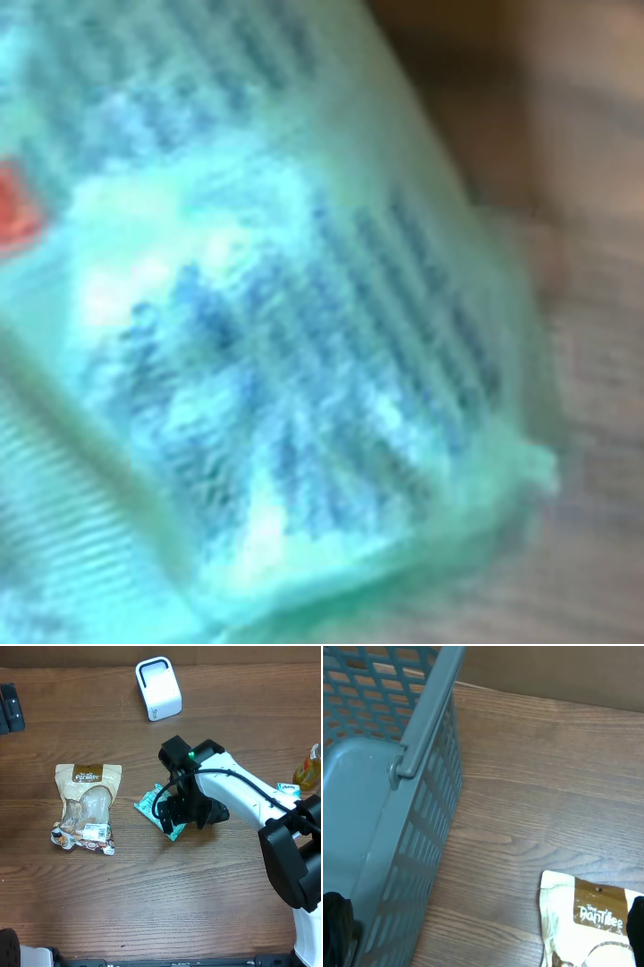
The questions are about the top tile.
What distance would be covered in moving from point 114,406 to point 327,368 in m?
0.015

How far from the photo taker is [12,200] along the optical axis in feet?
0.252

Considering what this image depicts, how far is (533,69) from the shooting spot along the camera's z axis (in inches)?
3.66

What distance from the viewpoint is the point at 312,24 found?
0.240ft

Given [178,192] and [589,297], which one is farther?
[589,297]

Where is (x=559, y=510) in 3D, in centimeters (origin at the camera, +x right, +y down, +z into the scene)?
(2.3, 1.8, 11.7)

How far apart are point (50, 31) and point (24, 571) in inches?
1.67

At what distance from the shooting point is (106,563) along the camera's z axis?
0.091 metres

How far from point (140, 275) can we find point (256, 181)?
1.0cm

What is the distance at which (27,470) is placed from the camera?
8.8 cm

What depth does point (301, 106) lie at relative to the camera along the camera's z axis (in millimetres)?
74

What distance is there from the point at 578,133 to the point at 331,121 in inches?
1.15

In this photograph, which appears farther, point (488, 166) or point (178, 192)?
point (488, 166)

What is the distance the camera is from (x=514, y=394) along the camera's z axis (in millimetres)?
84

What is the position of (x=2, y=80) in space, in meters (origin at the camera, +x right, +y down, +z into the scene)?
(-0.019, -0.014, 0.073)

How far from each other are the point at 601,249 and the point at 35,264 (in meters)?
0.047

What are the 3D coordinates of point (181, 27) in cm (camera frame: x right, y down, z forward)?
(-0.8, -1.7, 7.1)

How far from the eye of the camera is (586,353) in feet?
0.351

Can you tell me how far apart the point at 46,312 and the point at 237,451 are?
0.052 ft

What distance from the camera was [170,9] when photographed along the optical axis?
7.1cm
